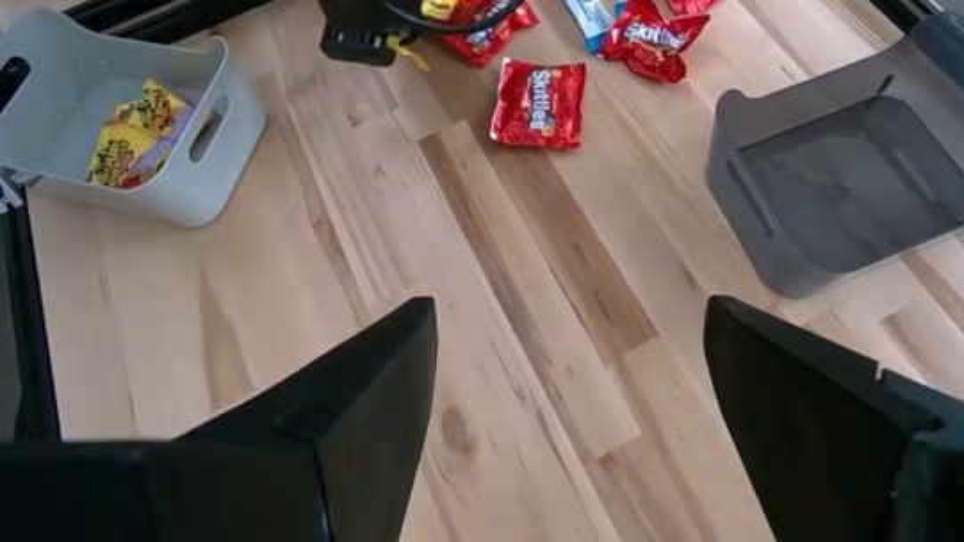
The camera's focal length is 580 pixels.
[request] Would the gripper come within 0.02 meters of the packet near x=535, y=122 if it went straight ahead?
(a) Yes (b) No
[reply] b
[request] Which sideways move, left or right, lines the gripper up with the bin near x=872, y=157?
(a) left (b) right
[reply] b
